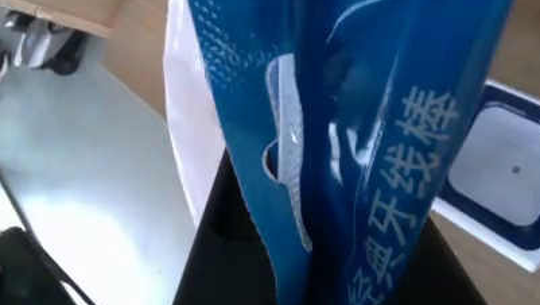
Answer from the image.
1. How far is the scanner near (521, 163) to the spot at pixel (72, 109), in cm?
Just about 228.5 centimeters.
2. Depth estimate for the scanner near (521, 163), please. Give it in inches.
About 11.4 inches.
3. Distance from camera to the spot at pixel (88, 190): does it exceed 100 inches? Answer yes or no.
no
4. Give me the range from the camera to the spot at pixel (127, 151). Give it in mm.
Approximately 1917 millimeters.
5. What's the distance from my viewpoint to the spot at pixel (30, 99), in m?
Roughly 2.520 meters.
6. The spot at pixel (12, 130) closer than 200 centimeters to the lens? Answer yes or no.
no
